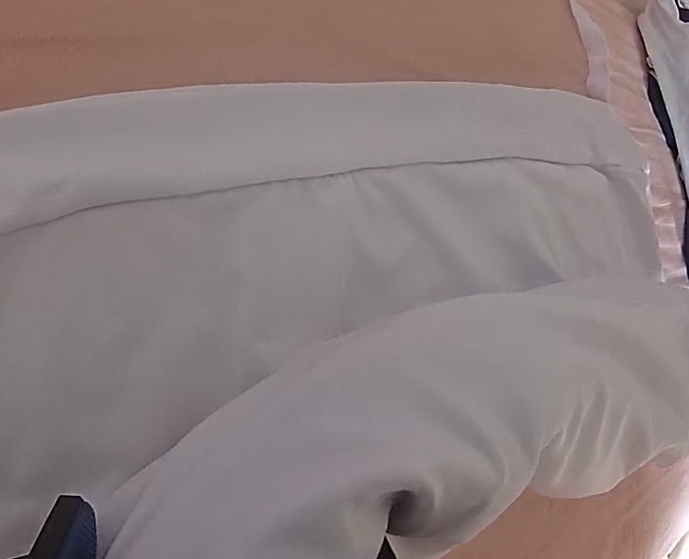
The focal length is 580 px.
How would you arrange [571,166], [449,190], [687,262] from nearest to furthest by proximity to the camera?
1. [449,190]
2. [571,166]
3. [687,262]

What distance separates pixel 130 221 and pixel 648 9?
43.7cm

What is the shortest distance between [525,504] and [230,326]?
0.476 feet

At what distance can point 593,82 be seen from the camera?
0.29m

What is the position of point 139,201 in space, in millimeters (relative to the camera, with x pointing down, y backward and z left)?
(-19, -133, 48)

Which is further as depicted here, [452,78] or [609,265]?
[609,265]

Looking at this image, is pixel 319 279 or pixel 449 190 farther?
pixel 449 190

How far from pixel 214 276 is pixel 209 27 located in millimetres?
72

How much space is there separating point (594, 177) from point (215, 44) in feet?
0.64

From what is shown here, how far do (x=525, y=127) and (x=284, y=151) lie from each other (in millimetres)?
123

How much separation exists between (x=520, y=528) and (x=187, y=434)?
152mm

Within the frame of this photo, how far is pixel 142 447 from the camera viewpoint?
12.5 cm

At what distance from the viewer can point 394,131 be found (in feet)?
0.61

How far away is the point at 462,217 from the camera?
20.1 cm

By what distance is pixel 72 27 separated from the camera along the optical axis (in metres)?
0.13

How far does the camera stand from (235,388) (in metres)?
0.14

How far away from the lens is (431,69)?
205 mm

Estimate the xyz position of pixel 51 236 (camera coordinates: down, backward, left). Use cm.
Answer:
(-1.1, -11.9, 6.5)

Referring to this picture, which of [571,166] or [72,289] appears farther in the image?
[571,166]

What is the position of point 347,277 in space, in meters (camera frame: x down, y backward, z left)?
(-0.001, -0.167, -0.001)

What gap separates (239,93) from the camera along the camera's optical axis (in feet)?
0.51

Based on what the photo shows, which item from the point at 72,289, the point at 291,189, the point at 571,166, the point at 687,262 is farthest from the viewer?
the point at 687,262

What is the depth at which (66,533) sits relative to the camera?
8.7 cm
